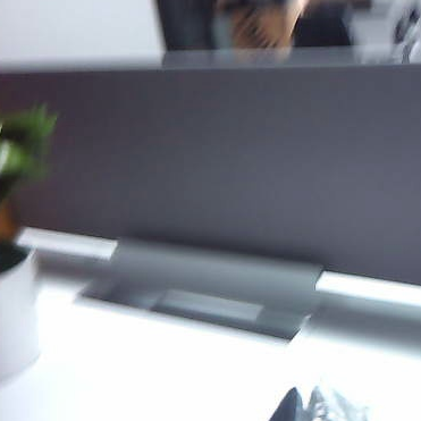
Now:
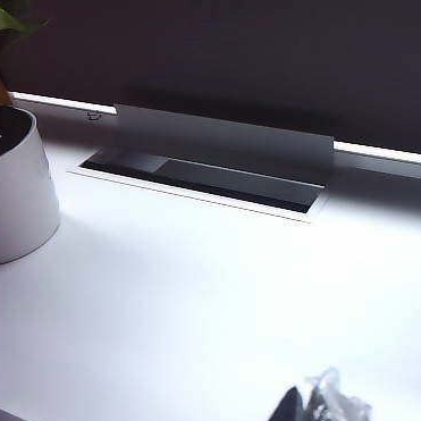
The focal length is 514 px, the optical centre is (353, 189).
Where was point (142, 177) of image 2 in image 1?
[131, 306]
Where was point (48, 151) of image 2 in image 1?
[44, 283]
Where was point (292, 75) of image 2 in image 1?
[282, 209]
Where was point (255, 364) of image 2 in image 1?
out of view
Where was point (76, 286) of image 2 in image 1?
[49, 411]
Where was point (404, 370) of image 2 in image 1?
out of view
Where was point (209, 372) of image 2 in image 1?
out of view
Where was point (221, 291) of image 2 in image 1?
[194, 417]
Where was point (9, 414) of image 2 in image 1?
out of view
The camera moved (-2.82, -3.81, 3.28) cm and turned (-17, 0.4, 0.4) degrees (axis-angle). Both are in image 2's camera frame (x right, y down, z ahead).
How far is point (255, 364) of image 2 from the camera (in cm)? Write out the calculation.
Same point in image 1: out of view, so can't triangulate
Depth ≈ 48.0 cm
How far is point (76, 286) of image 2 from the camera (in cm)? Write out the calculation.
Same point in image 1: (49, 411)
Lens distortion: small
Corrected for the turn = (49, 411) rotated by (17, -0.4, -0.4) degrees = (69, 249)
Disparity in y = 249 − 286 = -37 px
Pixels from centre = 249 − 189 = 60 px
Depth = (focal length × move down − pixels from centre × move ahead) ÷ disparity = (514 × (-3.81) − 60 × 3.28) ÷ (-37) = (-1958.34 − 196.8) ÷ (-37) = -2155.14 ÷ (-37) = 58.2 cm
